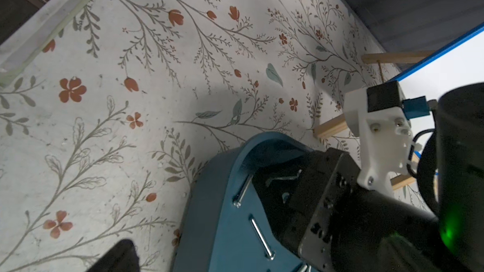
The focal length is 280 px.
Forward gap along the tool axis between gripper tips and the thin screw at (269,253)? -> 106 millimetres
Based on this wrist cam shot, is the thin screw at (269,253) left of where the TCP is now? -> no
